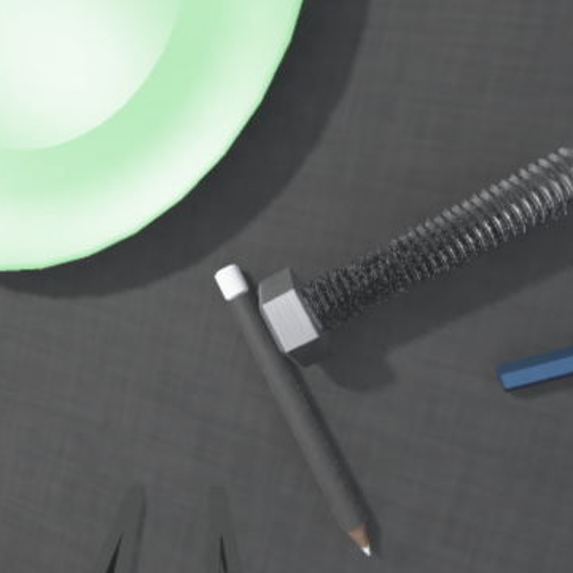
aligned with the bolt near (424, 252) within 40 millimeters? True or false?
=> False
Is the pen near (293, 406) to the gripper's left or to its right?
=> Right
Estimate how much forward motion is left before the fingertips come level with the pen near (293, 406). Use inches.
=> 3.1 inches
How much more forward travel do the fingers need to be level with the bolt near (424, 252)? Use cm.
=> 8.0 centimeters
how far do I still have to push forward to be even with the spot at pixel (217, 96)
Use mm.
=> 130 millimeters
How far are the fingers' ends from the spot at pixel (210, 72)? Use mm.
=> 158 millimeters
